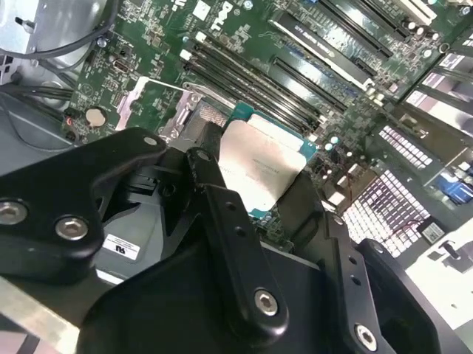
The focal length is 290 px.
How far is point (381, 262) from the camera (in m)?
0.104
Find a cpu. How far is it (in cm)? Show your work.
Position in the image: (260, 161)
Edge pixels: (220, 141), (290, 183)
Apparent size = √((290 − 220)² + (183 − 141)²) = 82 px
True size ≈ 4.1 cm
Distance from the camera = focal length × true size / apparent size = 290 × 4.1 / 82 = 14.5 cm
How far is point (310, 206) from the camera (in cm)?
12.8
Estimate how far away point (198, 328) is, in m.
0.058
